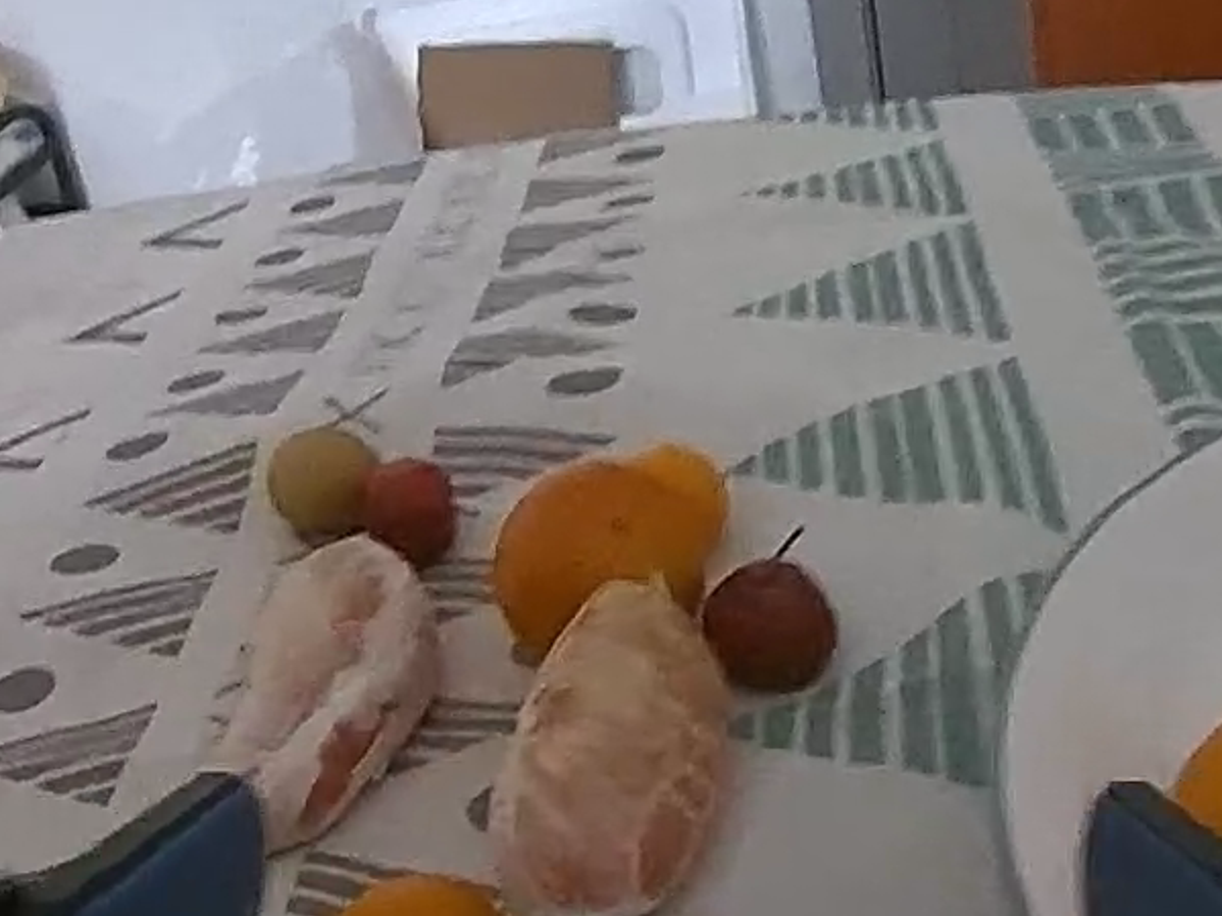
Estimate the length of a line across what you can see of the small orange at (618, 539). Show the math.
True size: about 4.3 cm
Edges: (492, 578), (703, 514)
Size in pixels = sqrt((703 - 492)^2 + (578 - 514)^2) = 220 px
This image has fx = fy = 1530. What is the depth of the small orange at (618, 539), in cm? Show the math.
Depth = focal length * true size / size in pixels = 1530 * 4.3 / 220 = 29.9 cm
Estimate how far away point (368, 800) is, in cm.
27.8
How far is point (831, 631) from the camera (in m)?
0.286
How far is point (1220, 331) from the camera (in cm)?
37.4
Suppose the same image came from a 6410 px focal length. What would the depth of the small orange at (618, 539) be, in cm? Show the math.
Depth = focal length * true size / size in pixels = 6410 * 4.3 / 220 = 125.3 cm
